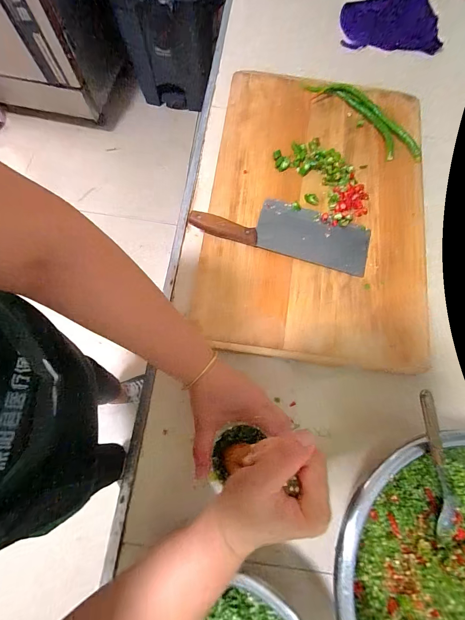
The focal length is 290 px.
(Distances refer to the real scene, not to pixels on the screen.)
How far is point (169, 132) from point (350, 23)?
0.96 meters

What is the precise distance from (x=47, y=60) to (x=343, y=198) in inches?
50.67

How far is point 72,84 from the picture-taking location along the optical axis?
120.8 centimetres

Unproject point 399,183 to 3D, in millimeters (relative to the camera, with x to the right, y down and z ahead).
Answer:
(317, -240, 554)

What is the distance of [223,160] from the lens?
0.57 metres

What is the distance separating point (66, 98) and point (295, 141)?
49.83 inches

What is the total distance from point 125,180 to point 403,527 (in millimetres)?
1683

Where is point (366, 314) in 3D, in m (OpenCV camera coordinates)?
(0.222, 0.008, 0.484)

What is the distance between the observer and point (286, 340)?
0.47m

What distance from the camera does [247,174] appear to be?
1.790 ft

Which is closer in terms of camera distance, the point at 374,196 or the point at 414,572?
the point at 414,572

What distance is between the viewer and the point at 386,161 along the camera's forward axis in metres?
0.57

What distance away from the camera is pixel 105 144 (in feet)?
4.79

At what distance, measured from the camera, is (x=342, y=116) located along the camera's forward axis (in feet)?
1.94

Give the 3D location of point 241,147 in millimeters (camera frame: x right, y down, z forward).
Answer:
(17, -314, 566)

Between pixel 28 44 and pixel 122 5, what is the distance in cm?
38.9

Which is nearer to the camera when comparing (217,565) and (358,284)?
(217,565)

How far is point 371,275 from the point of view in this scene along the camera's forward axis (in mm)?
504

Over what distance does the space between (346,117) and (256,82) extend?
0.655 feet

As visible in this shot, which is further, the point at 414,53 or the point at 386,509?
the point at 414,53

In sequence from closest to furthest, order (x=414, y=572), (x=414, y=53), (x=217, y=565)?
(x=217, y=565), (x=414, y=572), (x=414, y=53)

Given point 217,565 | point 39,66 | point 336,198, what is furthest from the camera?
point 39,66

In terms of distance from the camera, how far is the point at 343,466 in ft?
1.48
